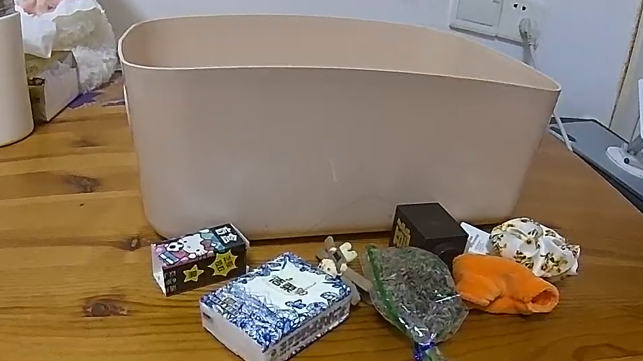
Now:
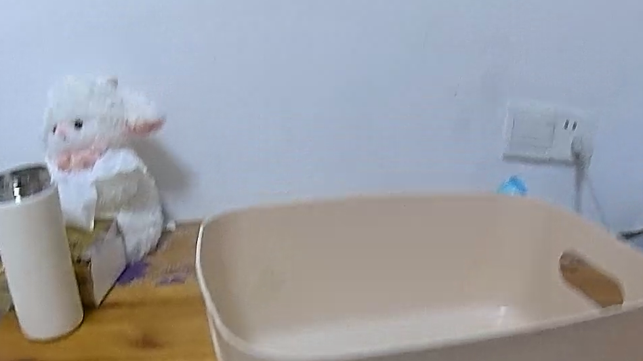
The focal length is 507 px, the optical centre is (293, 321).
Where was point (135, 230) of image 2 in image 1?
[89, 64]
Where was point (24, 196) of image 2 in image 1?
out of view
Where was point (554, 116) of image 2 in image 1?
out of view
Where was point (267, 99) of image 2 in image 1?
out of view
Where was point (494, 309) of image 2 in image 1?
hidden
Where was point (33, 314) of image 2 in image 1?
out of view
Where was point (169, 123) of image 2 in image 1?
out of view
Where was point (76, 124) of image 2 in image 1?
out of view
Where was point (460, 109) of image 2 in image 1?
out of view
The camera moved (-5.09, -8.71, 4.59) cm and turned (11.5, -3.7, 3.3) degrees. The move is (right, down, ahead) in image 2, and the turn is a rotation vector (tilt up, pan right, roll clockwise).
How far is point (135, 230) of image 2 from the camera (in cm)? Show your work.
In image 1: (89, 64)
Lens distortion: too large to triangulate
Estimated depth ~ 56.0 cm
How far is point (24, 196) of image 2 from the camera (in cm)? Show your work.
In image 1: out of view, so can't triangulate
Estimated depth ~ 36.6 cm
